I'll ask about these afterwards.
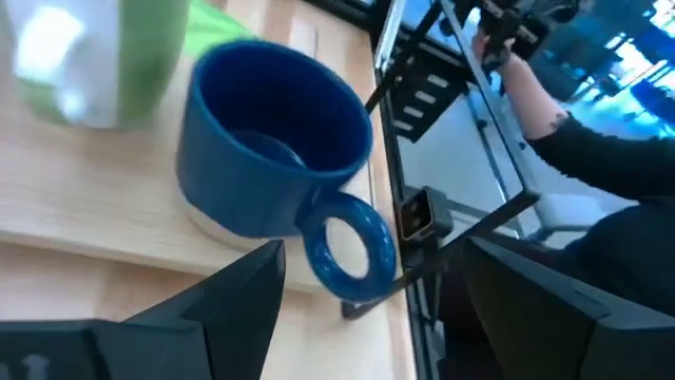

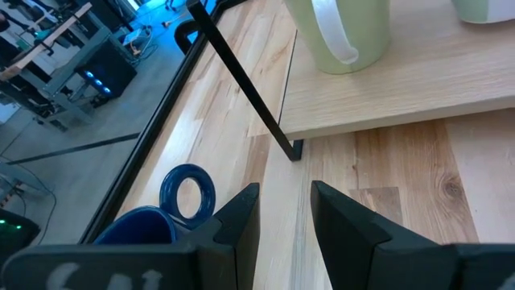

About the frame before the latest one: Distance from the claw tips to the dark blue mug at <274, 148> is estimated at 7 inches.
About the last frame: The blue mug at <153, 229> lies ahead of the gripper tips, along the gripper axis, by 3 inches.
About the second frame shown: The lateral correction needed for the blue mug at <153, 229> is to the left.
